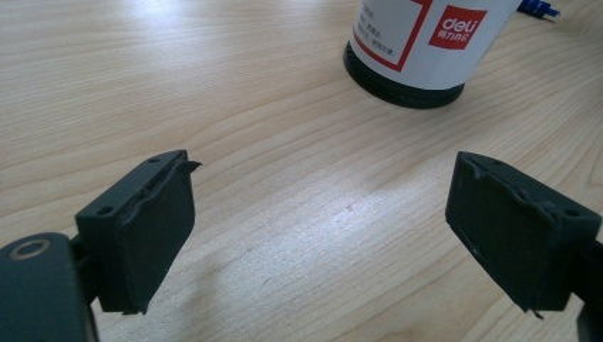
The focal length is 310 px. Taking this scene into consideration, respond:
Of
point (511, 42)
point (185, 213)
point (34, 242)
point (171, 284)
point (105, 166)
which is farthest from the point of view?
point (511, 42)

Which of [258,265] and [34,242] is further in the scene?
[258,265]

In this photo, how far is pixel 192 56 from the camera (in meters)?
0.20

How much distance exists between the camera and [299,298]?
12.0 cm

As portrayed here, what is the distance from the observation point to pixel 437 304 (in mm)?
124

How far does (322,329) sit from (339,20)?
21.8 centimetres

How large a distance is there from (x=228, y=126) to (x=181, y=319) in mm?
95

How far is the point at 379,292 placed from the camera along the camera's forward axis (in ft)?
0.41

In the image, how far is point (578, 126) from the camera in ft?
0.65

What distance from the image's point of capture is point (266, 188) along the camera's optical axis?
5.75 inches

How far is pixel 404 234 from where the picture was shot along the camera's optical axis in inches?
5.52

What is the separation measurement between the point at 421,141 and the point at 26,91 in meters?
0.22

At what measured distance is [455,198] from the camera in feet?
0.31

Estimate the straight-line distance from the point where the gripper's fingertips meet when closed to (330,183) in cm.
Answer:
4.1

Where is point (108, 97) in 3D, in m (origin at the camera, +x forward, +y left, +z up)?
(0.167, 0.105, 0.040)

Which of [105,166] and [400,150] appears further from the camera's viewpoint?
[400,150]

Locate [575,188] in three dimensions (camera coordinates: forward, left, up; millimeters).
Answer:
(168, -150, -10)

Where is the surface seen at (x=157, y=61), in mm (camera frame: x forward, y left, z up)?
(188, 89, 67)

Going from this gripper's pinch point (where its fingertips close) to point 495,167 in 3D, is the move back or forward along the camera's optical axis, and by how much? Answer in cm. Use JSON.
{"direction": "back", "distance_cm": 2.8}

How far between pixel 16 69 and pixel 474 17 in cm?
24.1

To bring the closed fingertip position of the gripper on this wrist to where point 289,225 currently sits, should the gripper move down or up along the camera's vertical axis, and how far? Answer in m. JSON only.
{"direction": "down", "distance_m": 0.022}

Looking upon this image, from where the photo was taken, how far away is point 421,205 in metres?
0.15

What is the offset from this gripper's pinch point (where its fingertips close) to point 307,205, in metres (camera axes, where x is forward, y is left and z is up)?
(0.032, 0.007, -0.014)

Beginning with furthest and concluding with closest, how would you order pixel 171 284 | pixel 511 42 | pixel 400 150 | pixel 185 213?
pixel 511 42 → pixel 400 150 → pixel 171 284 → pixel 185 213

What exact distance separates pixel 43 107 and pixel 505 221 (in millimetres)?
206

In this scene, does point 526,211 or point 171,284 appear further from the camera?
point 171,284

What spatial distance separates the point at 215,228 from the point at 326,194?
0.174 feet
